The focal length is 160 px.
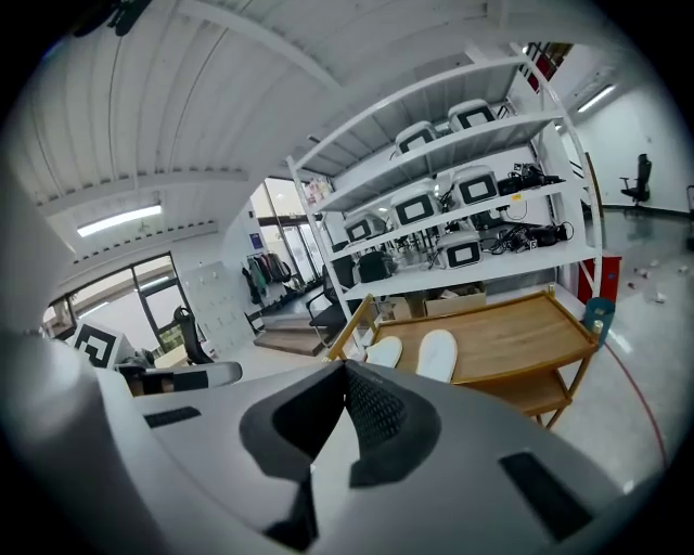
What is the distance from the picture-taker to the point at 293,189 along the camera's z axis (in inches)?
229.61

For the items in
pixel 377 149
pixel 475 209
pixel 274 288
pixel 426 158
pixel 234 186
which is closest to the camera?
pixel 475 209

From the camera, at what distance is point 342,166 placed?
4.743ft

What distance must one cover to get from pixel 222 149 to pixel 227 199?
1307 mm

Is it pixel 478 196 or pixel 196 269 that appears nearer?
pixel 478 196

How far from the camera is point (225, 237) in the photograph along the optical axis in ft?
11.018

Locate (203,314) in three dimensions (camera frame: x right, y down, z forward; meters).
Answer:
(-2.650, 0.607, 2.475)

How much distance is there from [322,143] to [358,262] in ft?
3.368

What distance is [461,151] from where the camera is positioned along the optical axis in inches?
32.49

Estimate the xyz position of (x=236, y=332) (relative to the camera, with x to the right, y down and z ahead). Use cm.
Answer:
(-221.0, 101.8, 292.4)

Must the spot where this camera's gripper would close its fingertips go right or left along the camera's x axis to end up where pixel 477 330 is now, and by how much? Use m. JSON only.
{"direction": "right", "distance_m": 0.397}

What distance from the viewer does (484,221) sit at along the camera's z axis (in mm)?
3660

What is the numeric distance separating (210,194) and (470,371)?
141.51 inches

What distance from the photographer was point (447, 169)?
109.9cm

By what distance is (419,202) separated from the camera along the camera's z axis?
935 millimetres

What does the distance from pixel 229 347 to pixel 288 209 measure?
15.669 feet

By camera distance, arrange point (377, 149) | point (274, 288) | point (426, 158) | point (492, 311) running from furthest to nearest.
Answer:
1. point (274, 288)
2. point (377, 149)
3. point (426, 158)
4. point (492, 311)

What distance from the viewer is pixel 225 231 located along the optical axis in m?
3.335

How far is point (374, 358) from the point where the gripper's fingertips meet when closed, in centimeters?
42.9

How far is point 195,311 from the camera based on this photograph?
2375 millimetres

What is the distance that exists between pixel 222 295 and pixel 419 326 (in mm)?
3554

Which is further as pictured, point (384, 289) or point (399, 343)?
point (384, 289)

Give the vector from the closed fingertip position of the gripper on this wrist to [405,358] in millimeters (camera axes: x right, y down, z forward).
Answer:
(184, 172, 339)

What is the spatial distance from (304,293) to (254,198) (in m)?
3.288

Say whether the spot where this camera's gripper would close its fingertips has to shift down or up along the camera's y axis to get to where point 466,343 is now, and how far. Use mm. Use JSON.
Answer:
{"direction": "down", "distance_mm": 116}

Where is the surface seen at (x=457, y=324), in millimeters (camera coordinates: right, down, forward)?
(362, 137, 464)

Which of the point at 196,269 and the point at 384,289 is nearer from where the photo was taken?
the point at 384,289
